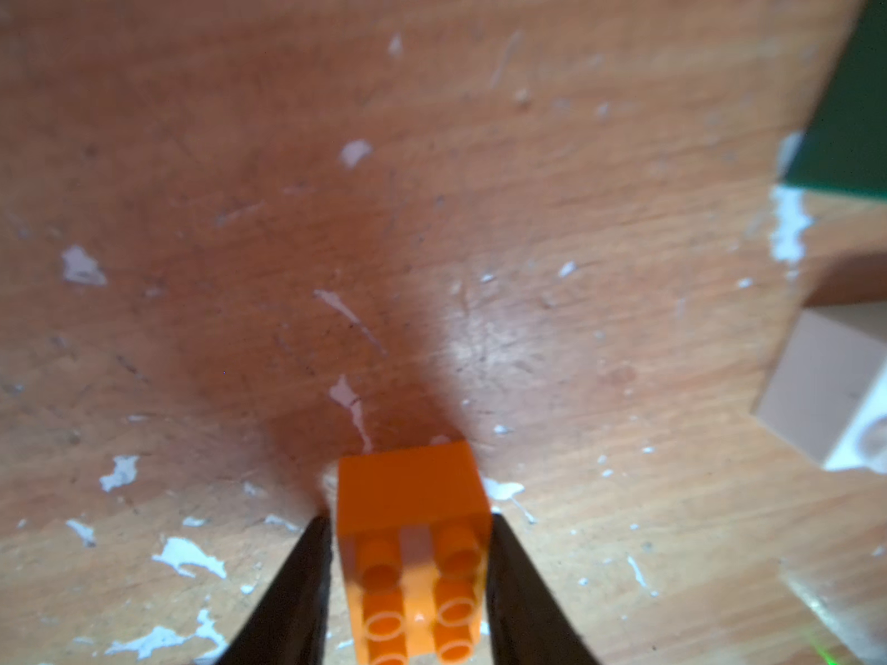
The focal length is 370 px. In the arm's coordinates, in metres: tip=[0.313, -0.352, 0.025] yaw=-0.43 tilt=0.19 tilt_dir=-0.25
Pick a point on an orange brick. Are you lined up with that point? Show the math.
Orange brick: pixel (410, 497)
Where the gripper would land: (406, 535)
Offset right in the image ≈ 0.000 m
Offset up in the image ≈ 0.020 m
Image right, in the arm's axes = (cos(yaw), sin(yaw)) = (cos(-0.43), sin(-0.43)) = (0.909, -0.417)
Image up, in the arm's axes = (-sin(yaw), cos(yaw)) = (0.417, 0.909)
Move = offset right × image right + offset up × image up = 0.000 × (0.909, -0.417) + 0.020 × (0.417, 0.909) = (0.008, 0.018) m
New position = tip + move = (0.313, -0.352) + (0.008, 0.018) = (0.321, -0.334) m
Length of the move = √(0.008² + 0.018²) = 0.01970 m
Lined up (within 0.02 m)? 0.01970 < 0.02, so yes
